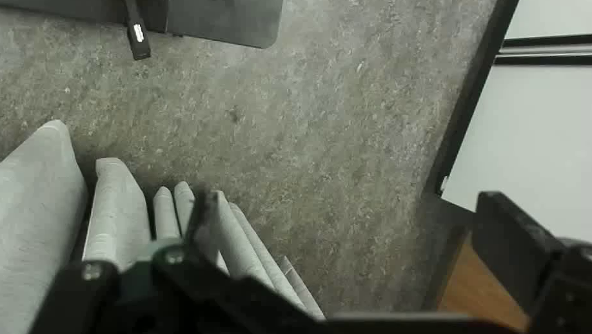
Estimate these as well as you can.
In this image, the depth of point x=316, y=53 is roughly 63.4 inches.
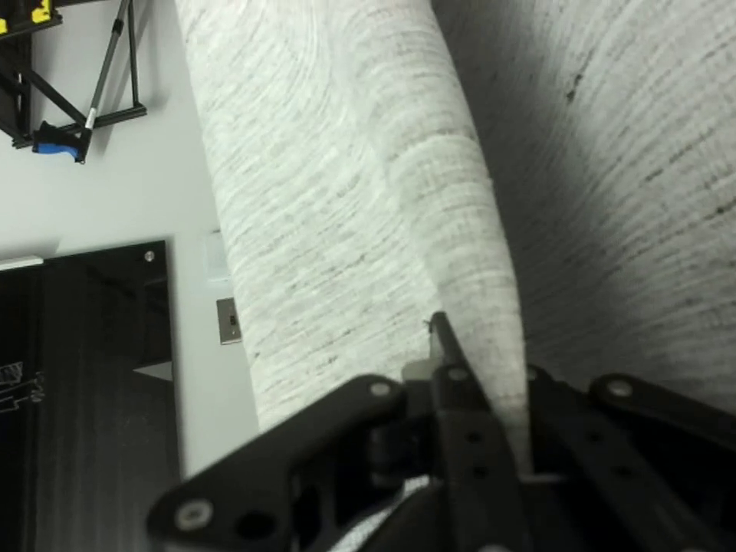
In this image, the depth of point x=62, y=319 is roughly 55.8 inches.
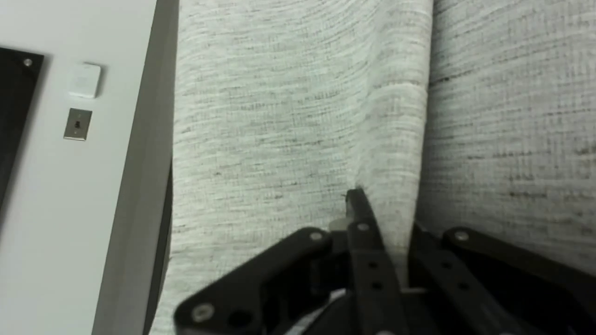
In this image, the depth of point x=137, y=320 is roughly 57.9 inches.
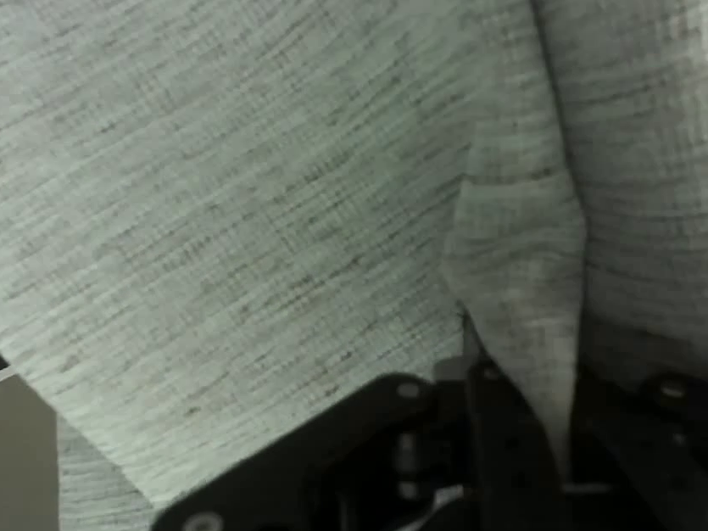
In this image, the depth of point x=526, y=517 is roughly 3.1 inches.
